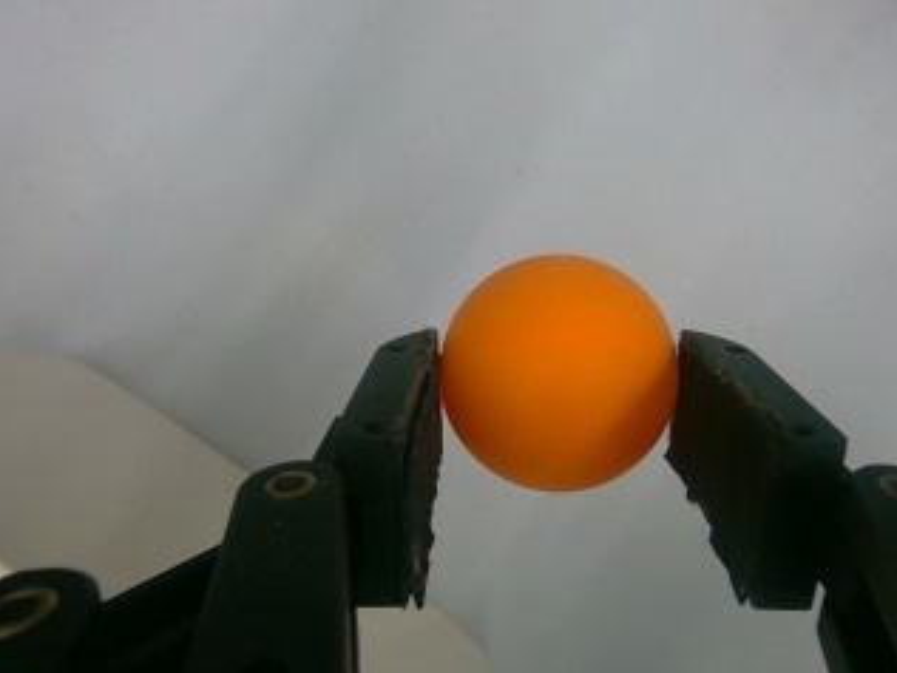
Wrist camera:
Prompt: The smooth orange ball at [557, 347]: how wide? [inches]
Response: It measures about 1.4 in.

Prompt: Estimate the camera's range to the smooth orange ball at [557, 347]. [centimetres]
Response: Somewhere near 8.2 cm.

